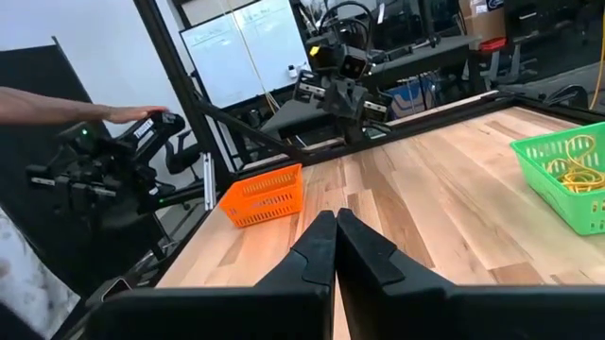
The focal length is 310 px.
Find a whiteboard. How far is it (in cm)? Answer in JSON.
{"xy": [266, 22], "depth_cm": 281.4}
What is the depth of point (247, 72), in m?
3.018
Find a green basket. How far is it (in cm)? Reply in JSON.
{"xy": [579, 207], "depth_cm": 28.7}
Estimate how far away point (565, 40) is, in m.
2.543
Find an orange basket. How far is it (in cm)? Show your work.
Position in the image: (263, 197)
Edge pixels: (221, 208), (301, 187)
Apparent span = sqrt((301 - 221)^2 + (208 - 187)^2) = 83 px
Physical span ≈ 15.0 cm
Distance = focal length * physical span / apparent span = 310 * 15.0 / 83 = 56.0 cm
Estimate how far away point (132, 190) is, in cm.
83.8
